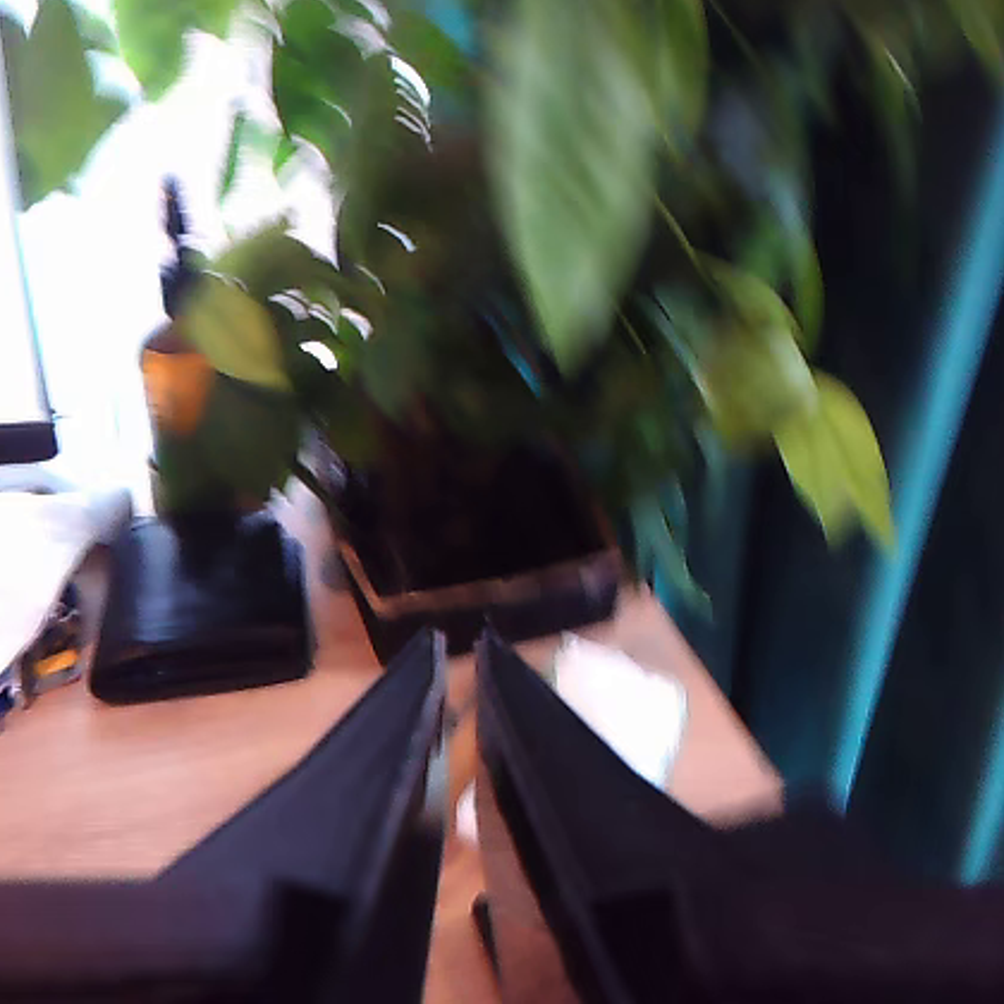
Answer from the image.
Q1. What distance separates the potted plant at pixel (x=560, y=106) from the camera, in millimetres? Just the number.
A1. 217

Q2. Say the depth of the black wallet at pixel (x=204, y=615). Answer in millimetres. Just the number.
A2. 491

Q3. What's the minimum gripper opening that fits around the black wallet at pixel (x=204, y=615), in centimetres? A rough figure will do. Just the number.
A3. 9

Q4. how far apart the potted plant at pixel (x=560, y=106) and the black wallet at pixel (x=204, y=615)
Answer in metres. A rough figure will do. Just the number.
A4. 0.34

